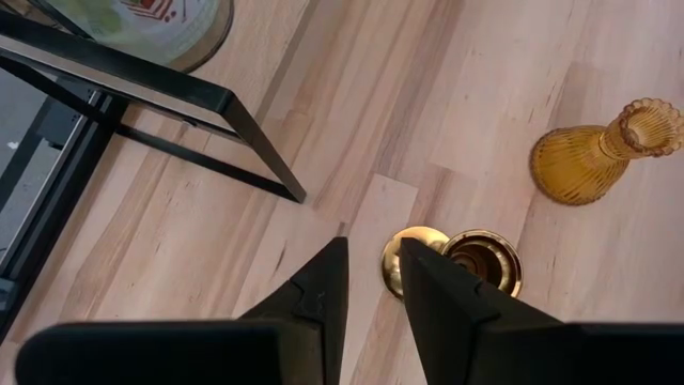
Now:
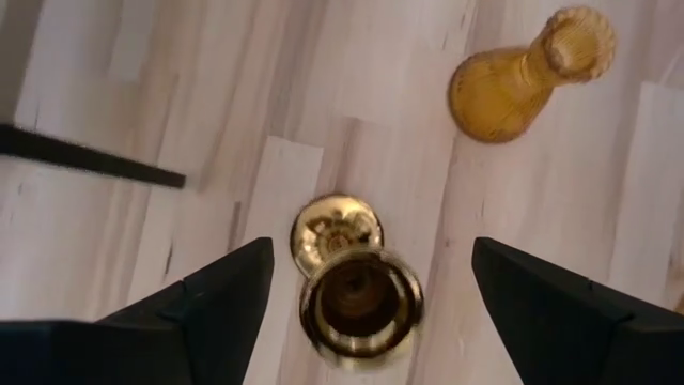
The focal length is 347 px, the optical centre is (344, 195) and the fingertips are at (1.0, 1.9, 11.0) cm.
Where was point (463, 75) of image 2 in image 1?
[544, 144]
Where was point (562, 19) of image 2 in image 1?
[638, 107]
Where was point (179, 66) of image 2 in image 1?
[315, 114]
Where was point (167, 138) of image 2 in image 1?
[296, 164]
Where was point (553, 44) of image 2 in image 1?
[629, 125]
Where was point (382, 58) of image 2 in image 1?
[475, 124]
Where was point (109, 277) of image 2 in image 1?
[232, 266]
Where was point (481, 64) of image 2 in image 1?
[561, 137]
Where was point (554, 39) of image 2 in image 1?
[630, 121]
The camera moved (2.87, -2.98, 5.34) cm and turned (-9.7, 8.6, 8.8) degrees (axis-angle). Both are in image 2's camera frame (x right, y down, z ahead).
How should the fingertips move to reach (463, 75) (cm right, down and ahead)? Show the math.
In image 1: (544, 144)
Lens distortion: small
With the camera's turn undone = (544, 144) rotated by (9.7, -8.6, -8.8) degrees = (473, 62)
Disparity in y = 62 - 75 = -13 px
Pixels from centre = 62 - 195 = -133 px
Depth = (focal length * move down - pixels from centre * move ahead) / disparity = (347 * (-2.98) - (-133) * 5.34) / (-13) = (-1034.06 - (-710.22)) / (-13) = -323.84 / (-13) = 24.9 cm
Right of the camera = (x - centre x) * depth / focal length = (463 - 344) * 24.9 / 347 = 8.5 cm
Down from the camera = (y - centre y) * depth / focal length = (75 - 195) * 24.9 / 347 = -8.6 cm
Offset = (right, down, depth) - fingertips = (8.5, -8.6, 24.9) - (1.0, 1.9, 11.0) = (7.5, -10.5, 13.9) cm
Between the fingers? no
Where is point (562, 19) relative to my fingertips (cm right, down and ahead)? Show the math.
In image 1: (638, 107)
Lens distortion: small
With the camera's turn undone = (638, 107) rotated by (9.7, -8.6, -8.8) degrees = (554, 15)
Disparity in x = 554 - 562 = -8 px, too small to triangulate
Depth ≈ 17.2 cm
Right of the camera ≈ 11.0 cm
Down from the camera ≈ -8.9 cm
Offset = (right, down, depth) - fingertips = (11.0, -8.9, 17.2) - (1.0, 1.9, 11.0) = (10.0, -10.8, 6.2) cm
Between the fingers? no
